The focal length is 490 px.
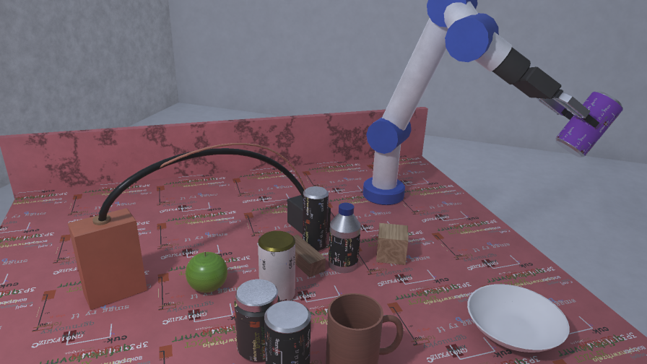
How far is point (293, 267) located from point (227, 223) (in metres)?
0.323

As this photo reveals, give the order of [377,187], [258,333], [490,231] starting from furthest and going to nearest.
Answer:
[377,187] > [490,231] > [258,333]

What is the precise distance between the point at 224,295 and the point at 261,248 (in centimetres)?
13.8

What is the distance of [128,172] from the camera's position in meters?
1.317

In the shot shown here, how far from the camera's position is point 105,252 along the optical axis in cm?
84.1

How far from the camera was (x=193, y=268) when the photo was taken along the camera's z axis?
2.910 feet

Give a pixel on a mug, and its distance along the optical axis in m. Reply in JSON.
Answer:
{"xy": [357, 340], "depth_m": 0.693}

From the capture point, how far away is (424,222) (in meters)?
1.181

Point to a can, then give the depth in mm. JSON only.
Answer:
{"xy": [583, 131], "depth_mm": 964}

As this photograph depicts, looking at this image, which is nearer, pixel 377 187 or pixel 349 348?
pixel 349 348

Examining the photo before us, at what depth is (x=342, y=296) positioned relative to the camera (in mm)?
751

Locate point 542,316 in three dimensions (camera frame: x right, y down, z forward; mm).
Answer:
(386, 237, 865)

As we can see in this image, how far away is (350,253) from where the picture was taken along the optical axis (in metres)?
0.970

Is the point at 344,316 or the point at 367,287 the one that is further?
the point at 367,287

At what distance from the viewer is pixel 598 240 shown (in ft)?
8.000

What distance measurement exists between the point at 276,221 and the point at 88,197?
0.491 metres

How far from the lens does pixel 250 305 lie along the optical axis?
2.372 feet

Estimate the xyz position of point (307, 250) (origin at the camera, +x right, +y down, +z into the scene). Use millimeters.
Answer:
(-32, 139, 1001)

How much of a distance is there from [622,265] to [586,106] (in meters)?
1.624

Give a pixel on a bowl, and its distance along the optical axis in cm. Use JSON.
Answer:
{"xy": [518, 318], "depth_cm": 87.6}
